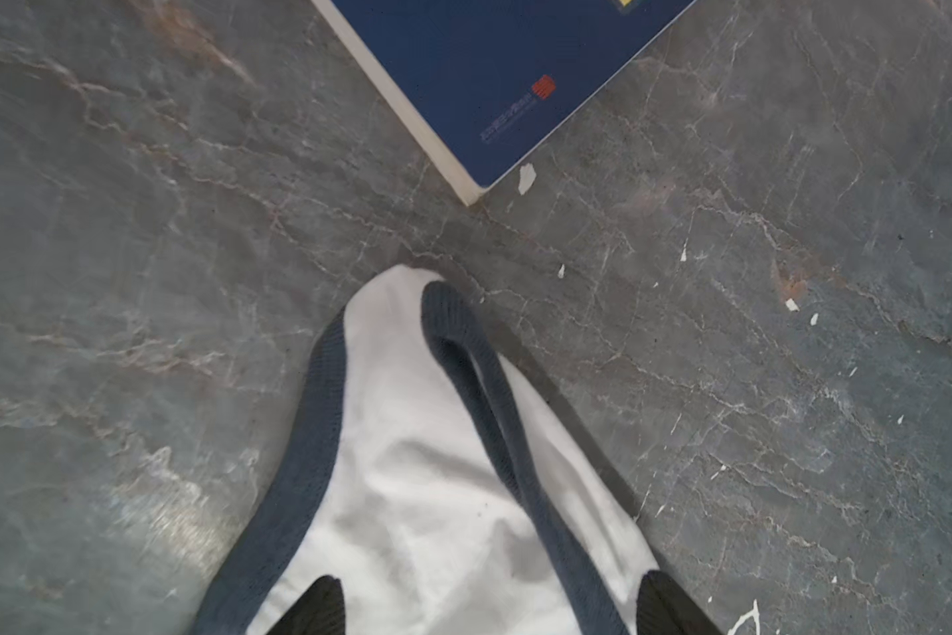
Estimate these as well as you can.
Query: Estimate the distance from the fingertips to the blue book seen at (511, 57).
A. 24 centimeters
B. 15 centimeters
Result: B
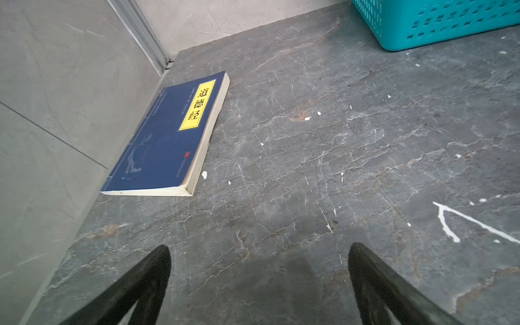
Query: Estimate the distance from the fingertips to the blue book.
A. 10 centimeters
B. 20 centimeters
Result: B
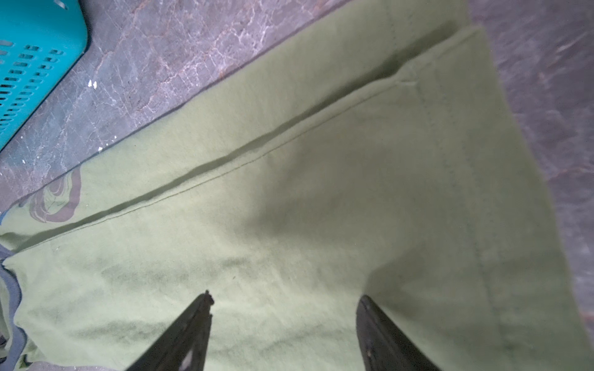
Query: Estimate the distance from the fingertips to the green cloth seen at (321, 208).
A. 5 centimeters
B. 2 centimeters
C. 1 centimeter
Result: A
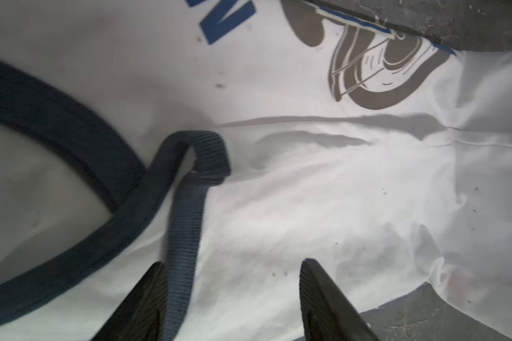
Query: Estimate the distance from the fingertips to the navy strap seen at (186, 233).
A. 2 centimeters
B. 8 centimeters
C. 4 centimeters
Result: C
